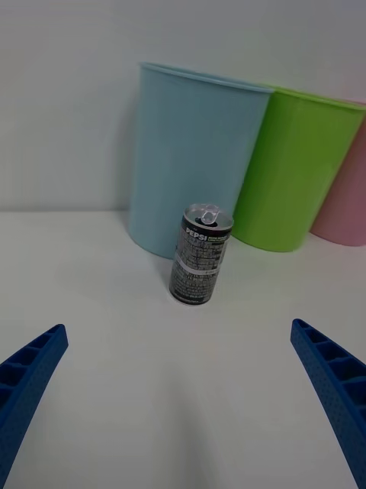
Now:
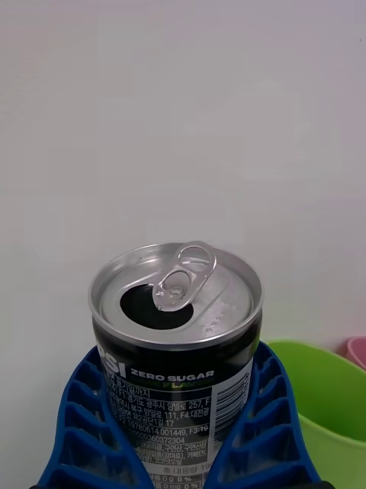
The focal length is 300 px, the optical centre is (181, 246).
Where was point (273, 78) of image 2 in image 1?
out of view
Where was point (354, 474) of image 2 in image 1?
[325, 146]
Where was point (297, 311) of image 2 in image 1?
[296, 62]
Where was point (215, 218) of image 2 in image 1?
out of view
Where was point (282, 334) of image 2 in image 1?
[282, 86]
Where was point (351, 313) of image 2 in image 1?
[346, 76]
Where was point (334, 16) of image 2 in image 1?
out of view
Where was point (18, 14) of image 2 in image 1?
out of view
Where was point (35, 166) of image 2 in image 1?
out of view
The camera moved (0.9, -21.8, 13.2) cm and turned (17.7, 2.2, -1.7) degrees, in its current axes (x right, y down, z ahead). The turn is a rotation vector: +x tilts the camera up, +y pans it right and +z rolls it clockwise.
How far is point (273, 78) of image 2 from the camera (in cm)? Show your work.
Match in image 1: out of view, so can't triangulate
Depth by eye ≈ 30.1 cm
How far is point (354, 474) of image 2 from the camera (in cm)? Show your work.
Match in image 1: (325, 146)
Lens distortion: small
Corrected for the turn = (325, 146) rotated by (-17.7, -2.2, 1.7) degrees = (306, 247)
Disparity in y = 247 - 474 = -227 px
Pixels from centre = 247 - 246 = 1 px
Depth = (focal length · move down - pixels from centre · move ahead) / disparity = (300 · (-21.8) - 1 · 13.2) / (-227) = (-6540 - 13.2) / (-227) = -6553.2 / (-227) = 28.9 cm
